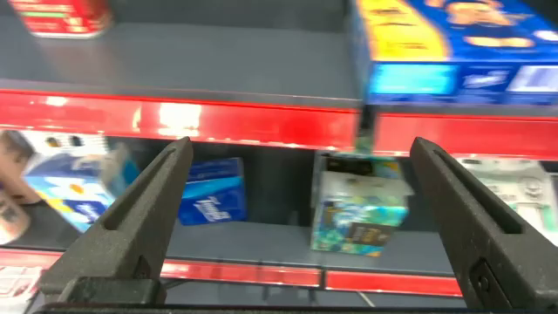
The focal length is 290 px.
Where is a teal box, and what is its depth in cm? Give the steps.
Position in the image: (362, 209)
Endpoints: (315, 201), (408, 207)
Apparent size = sqrt((408 - 315)^2 + (207 - 201)^2) = 93 px
Actual size ≈ 14.2 cm
Distance = focal length * actual size / apparent size = 290 * 14.2 / 93 = 44.3 cm
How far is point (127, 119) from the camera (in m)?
0.27
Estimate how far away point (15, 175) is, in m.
0.60
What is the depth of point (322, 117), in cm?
25.9
